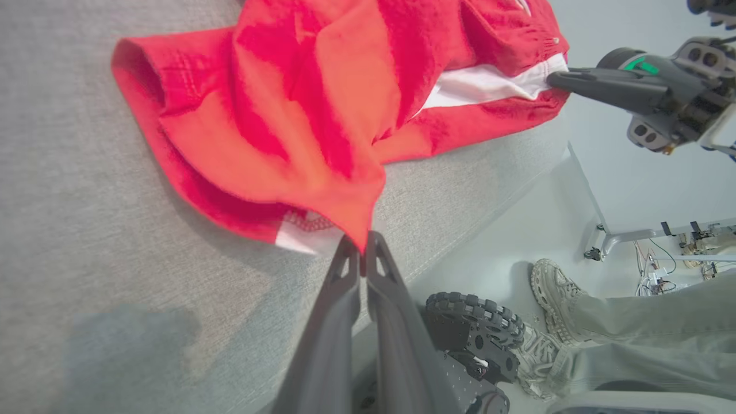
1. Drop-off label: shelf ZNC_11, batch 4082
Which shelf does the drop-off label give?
The label gives shelf ZNC_11.
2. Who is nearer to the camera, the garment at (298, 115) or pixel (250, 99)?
pixel (250, 99)
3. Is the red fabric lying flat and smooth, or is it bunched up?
Bunched up
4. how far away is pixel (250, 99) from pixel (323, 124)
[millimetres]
37
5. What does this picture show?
A robot gripper holds part of a red and white garment over a grey surface, while a second gripper holds it at the right and a person's legs and shoes are visible below.
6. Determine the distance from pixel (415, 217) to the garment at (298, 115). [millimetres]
125
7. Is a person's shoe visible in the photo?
Yes, a person's shoe is visible.
